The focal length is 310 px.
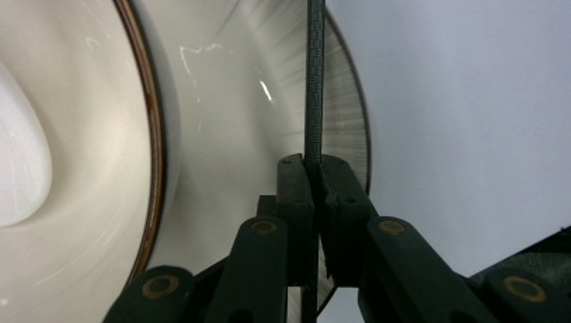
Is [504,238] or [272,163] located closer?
[272,163]

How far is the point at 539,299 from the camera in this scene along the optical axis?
54 mm

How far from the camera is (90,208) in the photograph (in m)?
0.107

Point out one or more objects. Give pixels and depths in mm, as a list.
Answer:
- saucer (345, 113): 89 mm
- thin black chopstick (314, 77): 85 mm

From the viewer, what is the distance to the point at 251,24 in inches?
4.17

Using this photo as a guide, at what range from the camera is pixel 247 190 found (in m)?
0.126

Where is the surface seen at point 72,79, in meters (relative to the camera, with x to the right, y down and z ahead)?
(-0.068, -0.026, 0.096)

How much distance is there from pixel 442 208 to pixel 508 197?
3.7cm

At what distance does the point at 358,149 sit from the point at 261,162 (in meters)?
0.046

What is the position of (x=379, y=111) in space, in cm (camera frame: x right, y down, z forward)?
(4.1, -2.2, 13.4)

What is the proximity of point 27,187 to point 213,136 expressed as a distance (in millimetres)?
62

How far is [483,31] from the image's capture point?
13.5 centimetres

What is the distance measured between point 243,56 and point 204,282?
79 millimetres

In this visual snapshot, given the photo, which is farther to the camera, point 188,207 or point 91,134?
point 188,207

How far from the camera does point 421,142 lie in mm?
141

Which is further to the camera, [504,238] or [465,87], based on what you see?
[504,238]

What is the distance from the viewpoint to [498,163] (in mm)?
150

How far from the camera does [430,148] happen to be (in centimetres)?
14.2
